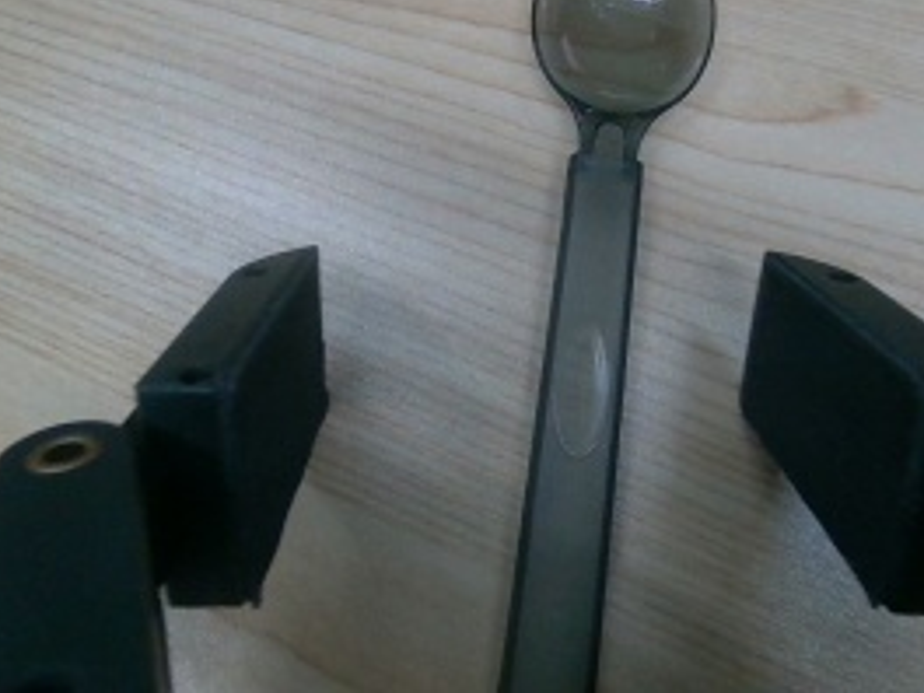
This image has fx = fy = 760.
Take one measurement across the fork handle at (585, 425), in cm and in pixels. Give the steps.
True span ~ 1.1 cm
Opposite edges: (537, 419), (617, 429)
Span in the image = sqrt((617 - 537)**2 + (429 - 419)**2) = 81 px
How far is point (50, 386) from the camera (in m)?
0.109
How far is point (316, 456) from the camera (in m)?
0.104
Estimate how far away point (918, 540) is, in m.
0.066
